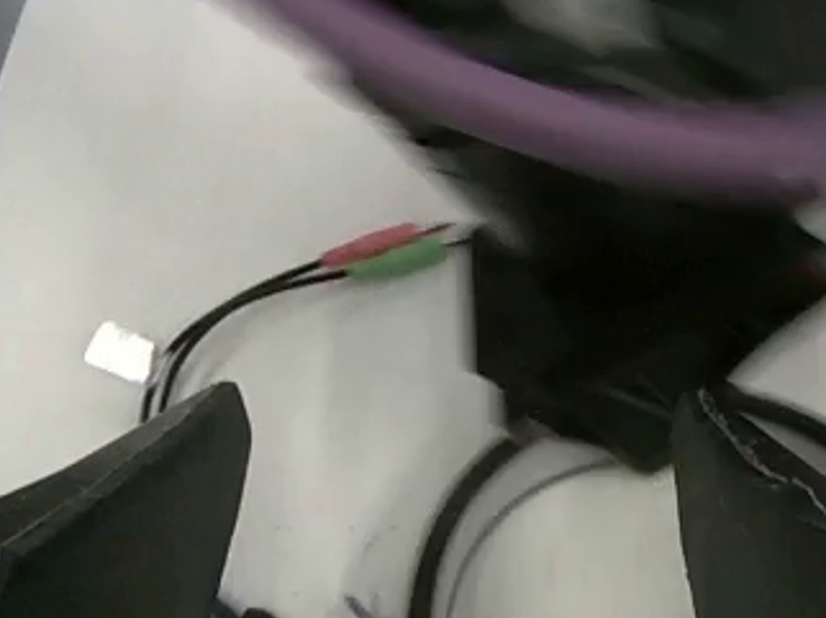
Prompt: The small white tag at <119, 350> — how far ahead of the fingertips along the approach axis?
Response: About 10.5cm.

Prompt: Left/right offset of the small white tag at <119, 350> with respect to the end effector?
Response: Left 11.3cm.

